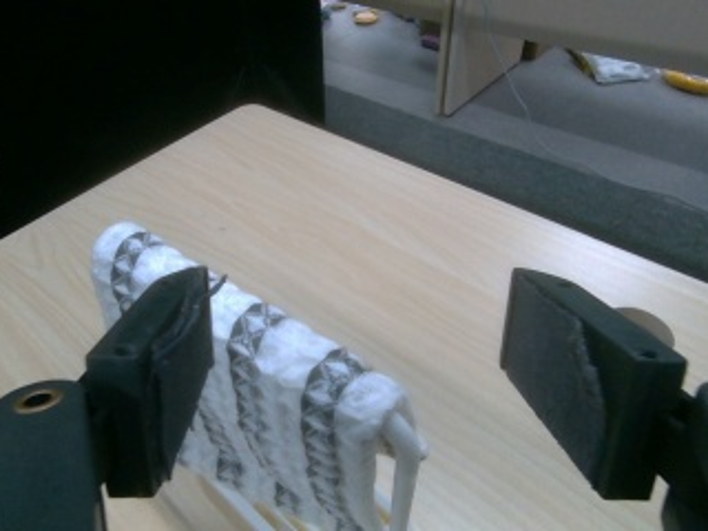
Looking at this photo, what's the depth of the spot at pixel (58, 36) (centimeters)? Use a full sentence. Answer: Seen from the camera, the spot at pixel (58, 36) lies at a depth of 99.2 centimeters.
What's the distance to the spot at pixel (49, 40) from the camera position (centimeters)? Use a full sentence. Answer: The spot at pixel (49, 40) has a depth from the camera of 98.1 centimeters.
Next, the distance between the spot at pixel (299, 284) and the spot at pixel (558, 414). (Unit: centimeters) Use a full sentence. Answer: The distance separating the spot at pixel (299, 284) and the spot at pixel (558, 414) is roughly 35.7 centimeters.
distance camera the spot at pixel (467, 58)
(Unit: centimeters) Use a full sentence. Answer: The distance from the camera to the spot at pixel (467, 58) is 168.6 centimeters.
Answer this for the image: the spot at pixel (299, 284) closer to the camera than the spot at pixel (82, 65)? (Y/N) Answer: Y
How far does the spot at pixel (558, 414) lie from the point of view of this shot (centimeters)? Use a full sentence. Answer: Relative to the camera, the spot at pixel (558, 414) sits at a depth of 8.7 centimeters.
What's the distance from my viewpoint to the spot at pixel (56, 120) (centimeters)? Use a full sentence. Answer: The spot at pixel (56, 120) has a depth from the camera of 107.5 centimeters.
